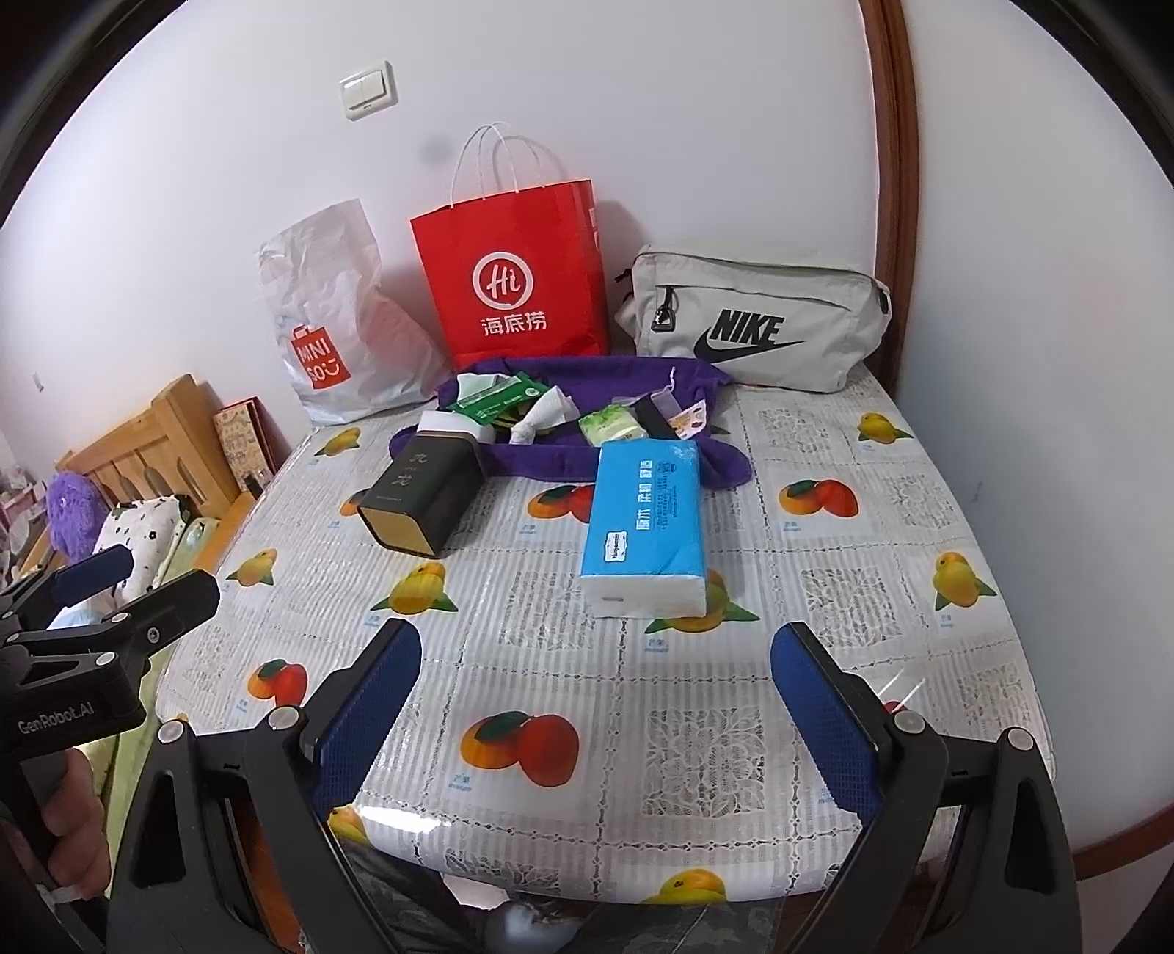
[request] Is the blue tissue pack thinner than 60 mm across? True or false?
[reply] False
[request] The blue tissue pack is fixed in place; which horizontal direction should the dark tea tin @ 423,496 be shifted to reach it?
[reply] right
[request] Along the camera's axes, how far is it from the dark tea tin @ 423,496 to the purple cloth @ 548,460 in each of left/right, up/down and forward/back? Measure in millimeters.
[reply] right: 108 / up: 37 / forward: 70
